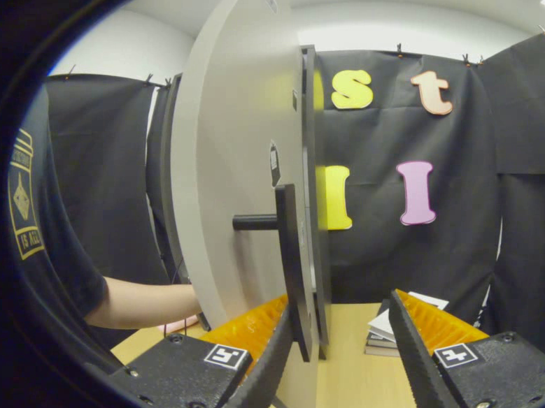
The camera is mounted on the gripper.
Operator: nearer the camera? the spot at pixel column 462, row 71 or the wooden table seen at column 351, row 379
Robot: the wooden table seen at column 351, row 379
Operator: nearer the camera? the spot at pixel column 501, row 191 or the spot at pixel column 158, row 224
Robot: the spot at pixel column 501, row 191
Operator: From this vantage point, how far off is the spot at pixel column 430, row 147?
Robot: approximately 68.0 cm
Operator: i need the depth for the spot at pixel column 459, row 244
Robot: approximately 67.9 cm
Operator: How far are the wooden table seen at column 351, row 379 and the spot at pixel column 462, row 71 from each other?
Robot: approximately 141.5 cm
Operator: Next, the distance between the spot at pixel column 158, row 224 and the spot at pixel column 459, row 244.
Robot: approximately 138.4 cm
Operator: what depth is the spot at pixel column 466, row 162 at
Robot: approximately 63.7 cm
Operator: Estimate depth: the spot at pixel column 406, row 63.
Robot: approximately 65.9 cm
